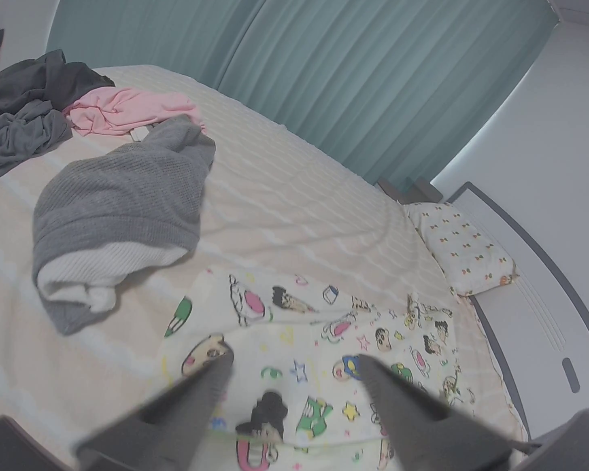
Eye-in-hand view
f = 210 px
[request] Work out how far pixel x=459, y=251 is from the camera's viewpoint.
[reply] 0.847 m
[request] What's the spatial distance between pixel x=181, y=335 and pixel x=281, y=69?
[reply] 1.424 m
[request] Between pixel x=164, y=284 and pixel x=381, y=78, which is further from where the shot was taken?
[reply] pixel x=381, y=78
[request] Report the depth value at pixel x=156, y=126.
[reply] 0.318 m
[request] Out of pixel x=281, y=69 and pixel x=169, y=374, which one is the farther away?
[reply] pixel x=281, y=69
[request] How far off is pixel x=181, y=335 from whoever took this picture?
[reply] 0.153 m
